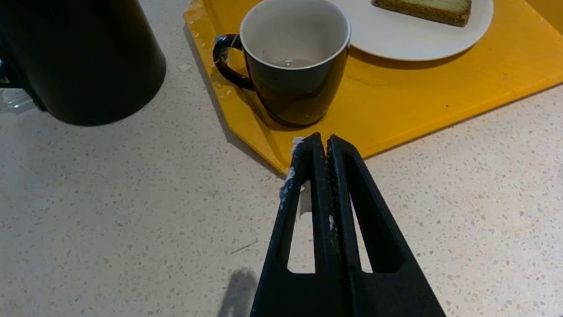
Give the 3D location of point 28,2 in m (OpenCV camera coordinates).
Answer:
(-0.183, -0.113, 0.290)

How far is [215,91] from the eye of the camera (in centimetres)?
38.7

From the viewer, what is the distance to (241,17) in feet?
1.600

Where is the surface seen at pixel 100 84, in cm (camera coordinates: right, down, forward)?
(-16.6, -6.8, 36.9)

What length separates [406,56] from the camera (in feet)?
1.412

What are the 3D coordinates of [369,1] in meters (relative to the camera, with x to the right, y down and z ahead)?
(0.106, -0.191, 0.488)

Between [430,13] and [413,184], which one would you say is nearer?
[413,184]

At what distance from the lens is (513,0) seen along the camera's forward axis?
49.9 cm

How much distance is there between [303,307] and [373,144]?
12.45 inches

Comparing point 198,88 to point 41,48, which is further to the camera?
point 198,88

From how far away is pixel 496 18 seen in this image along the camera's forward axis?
48.1 centimetres

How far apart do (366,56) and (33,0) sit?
1.043ft

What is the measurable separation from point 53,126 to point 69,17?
5.53 inches

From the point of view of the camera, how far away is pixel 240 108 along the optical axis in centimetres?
37.6

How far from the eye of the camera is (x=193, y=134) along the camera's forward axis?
1.299 feet

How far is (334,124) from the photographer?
0.405 m

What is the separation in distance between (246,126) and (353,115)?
115mm

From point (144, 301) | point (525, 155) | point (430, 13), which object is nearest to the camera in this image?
point (144, 301)

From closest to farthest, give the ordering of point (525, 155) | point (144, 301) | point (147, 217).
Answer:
point (144, 301)
point (147, 217)
point (525, 155)

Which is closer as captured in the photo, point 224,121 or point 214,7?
point 224,121

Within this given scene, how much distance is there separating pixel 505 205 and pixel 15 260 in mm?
431

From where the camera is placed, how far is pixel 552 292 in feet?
1.031
